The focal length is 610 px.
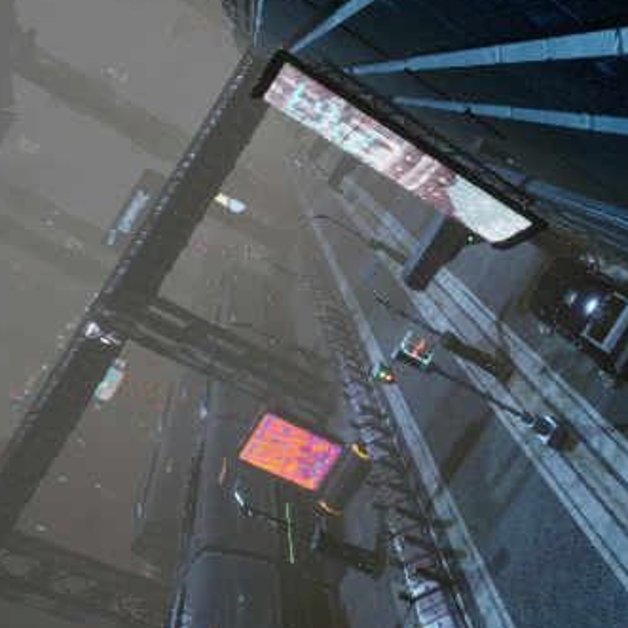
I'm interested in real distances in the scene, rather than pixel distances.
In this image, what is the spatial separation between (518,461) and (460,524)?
271 cm

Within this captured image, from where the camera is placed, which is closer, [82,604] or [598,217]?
[598,217]

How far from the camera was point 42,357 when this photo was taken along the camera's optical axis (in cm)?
8115

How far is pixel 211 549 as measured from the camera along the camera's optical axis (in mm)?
23117

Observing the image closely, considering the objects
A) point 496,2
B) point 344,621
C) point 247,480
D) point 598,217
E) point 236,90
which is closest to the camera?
point 496,2

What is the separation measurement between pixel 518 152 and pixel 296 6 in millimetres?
4160

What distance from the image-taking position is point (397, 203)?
121 feet

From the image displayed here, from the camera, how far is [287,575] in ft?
76.2

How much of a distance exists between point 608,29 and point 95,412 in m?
72.4

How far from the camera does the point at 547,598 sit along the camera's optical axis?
14755 mm

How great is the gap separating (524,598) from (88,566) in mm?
26024

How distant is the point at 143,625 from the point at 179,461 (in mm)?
8001

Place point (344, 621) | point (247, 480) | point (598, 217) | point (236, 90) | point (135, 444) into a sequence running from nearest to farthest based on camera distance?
point (598, 217) < point (344, 621) < point (236, 90) < point (247, 480) < point (135, 444)

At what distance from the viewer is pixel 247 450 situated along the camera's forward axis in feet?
102

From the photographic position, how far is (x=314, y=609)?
22.6 meters

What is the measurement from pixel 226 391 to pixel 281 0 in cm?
2792

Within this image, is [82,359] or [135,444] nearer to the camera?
[82,359]

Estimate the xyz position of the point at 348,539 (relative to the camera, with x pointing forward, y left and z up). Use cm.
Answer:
(2424, -142, -795)

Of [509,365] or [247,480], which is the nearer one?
[509,365]

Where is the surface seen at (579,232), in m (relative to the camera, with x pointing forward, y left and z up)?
(13.12, -6.03, 1.87)

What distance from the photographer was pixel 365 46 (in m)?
6.81

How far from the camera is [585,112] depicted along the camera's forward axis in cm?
401

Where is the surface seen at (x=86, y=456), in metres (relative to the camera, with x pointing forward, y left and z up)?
(63.76, 21.16, -12.57)
